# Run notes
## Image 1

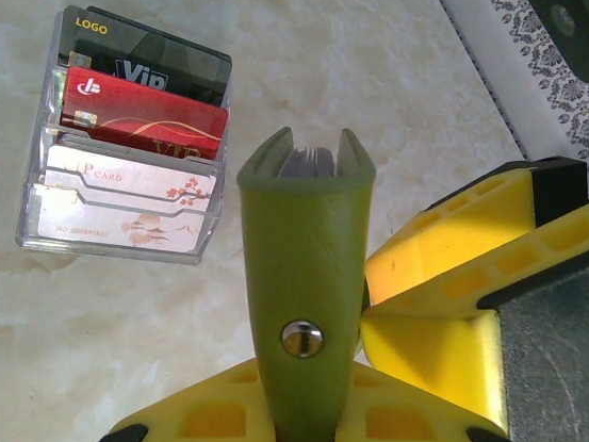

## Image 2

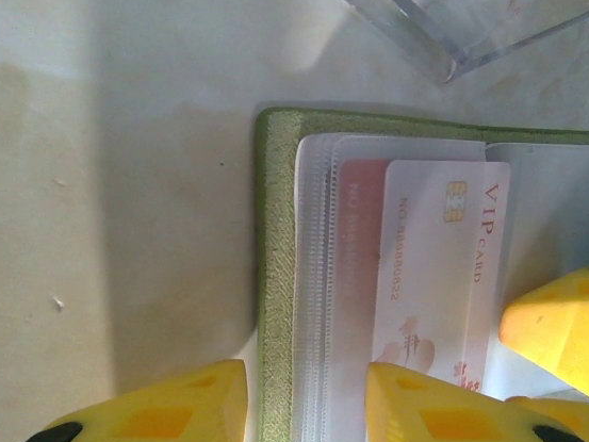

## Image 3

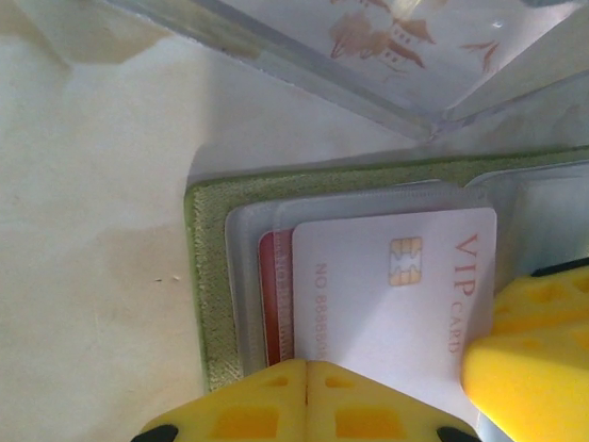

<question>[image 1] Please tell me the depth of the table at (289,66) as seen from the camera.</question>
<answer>40.7 cm</answer>
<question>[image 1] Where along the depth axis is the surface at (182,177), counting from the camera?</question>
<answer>24.8 cm</answer>
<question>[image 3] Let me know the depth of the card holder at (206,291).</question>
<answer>8.7 cm</answer>
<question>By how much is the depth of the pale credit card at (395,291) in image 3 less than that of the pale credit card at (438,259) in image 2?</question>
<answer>2.1 cm</answer>
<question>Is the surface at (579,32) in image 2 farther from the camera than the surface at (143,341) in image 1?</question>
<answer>nope</answer>
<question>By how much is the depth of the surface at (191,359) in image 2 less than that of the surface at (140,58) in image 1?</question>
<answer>15.7 cm</answer>
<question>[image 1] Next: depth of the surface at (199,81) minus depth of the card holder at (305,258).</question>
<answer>21.0 cm</answer>
